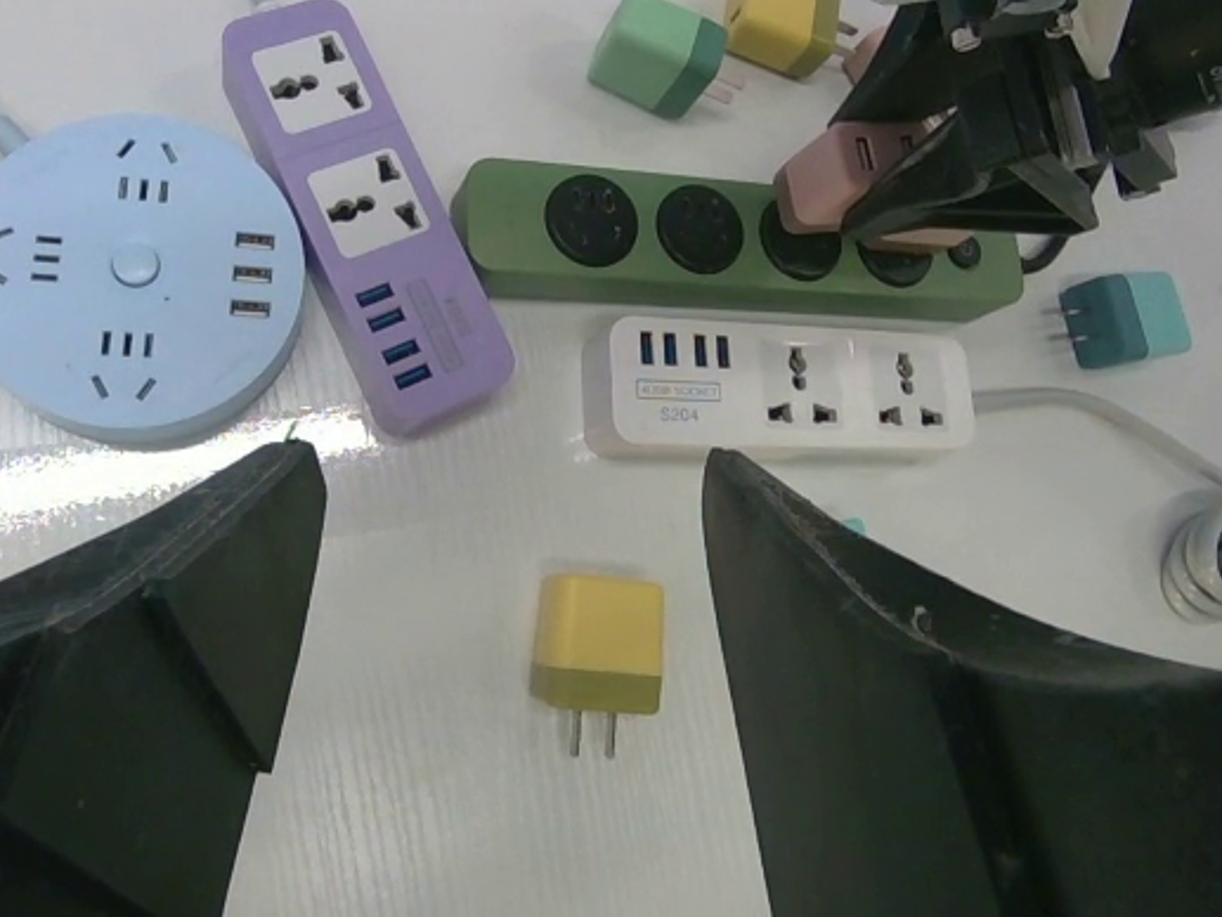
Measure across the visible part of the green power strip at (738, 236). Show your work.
Actual span ≈ 5.0 cm
Edges: (734, 308), (742, 183)
Span in pixels = sqrt((742 - 734)^2 + (308 - 183)^2) = 125 px
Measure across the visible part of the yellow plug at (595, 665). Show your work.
Actual span ≈ 4.3 cm
Edges: (535, 662), (660, 669)
Span in pixels = sqrt((660 - 535)^2 + (669 - 662)^2) = 125 px
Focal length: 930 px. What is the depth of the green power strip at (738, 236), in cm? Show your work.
Depth = focal length * actual span / span in pixels = 930 * 5.0 / 125 = 37.2 cm
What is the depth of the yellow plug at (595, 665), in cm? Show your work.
Depth = focal length * actual span / span in pixels = 930 * 4.3 / 125 = 32.0 cm
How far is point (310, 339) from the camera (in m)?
0.337
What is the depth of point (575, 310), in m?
0.369
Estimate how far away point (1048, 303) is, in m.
0.439
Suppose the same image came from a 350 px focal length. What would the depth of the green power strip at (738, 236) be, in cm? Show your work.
Depth = focal length * actual span / span in pixels = 350 * 5.0 / 125 = 14.0 cm
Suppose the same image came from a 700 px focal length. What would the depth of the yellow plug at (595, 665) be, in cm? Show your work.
Depth = focal length * actual span / span in pixels = 700 * 4.3 / 125 = 24.1 cm
